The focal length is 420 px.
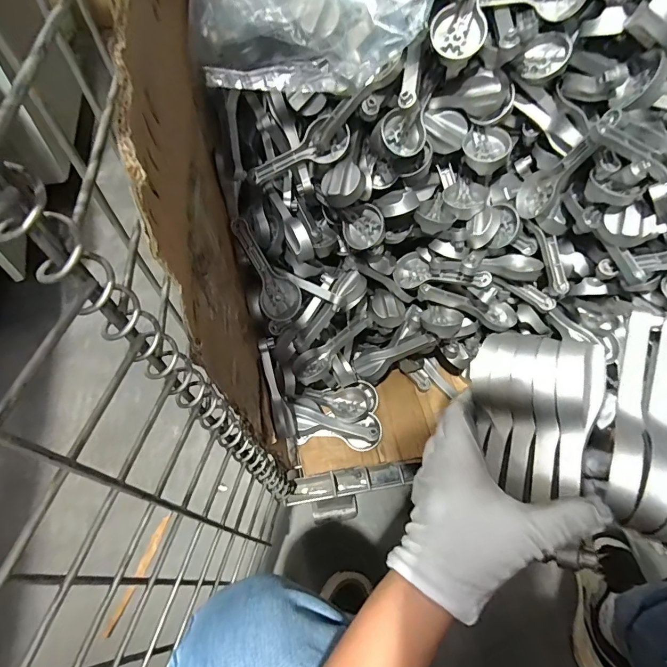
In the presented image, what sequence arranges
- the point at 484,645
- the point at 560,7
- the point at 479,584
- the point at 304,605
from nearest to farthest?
the point at 479,584
the point at 304,605
the point at 560,7
the point at 484,645

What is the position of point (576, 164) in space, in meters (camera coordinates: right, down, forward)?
(0.276, -0.192, 0.477)

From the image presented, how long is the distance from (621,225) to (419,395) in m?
0.353

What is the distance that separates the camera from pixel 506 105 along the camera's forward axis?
1.701 feet

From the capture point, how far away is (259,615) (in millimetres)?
288

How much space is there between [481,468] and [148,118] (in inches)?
11.75

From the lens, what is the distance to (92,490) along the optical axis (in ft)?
2.318

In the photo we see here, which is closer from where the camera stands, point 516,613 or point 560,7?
point 560,7

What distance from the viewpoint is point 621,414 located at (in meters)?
0.253

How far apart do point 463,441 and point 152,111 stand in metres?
0.294

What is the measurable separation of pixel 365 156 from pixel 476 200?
15.9 centimetres

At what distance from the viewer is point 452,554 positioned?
230 millimetres

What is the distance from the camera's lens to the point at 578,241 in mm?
549

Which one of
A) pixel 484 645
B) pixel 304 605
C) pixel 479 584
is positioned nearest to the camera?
pixel 479 584

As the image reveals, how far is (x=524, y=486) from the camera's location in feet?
0.896

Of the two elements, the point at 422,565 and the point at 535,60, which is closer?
the point at 422,565

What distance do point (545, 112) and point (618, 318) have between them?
0.291 metres

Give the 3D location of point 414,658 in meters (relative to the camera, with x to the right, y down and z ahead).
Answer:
(0.043, 0.170, 0.219)

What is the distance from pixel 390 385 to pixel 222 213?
14.30 inches

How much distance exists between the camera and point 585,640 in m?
0.603

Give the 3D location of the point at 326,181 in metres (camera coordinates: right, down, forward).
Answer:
(-0.009, -0.190, 0.525)

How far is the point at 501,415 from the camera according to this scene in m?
0.289

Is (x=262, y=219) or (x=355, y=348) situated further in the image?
(x=355, y=348)
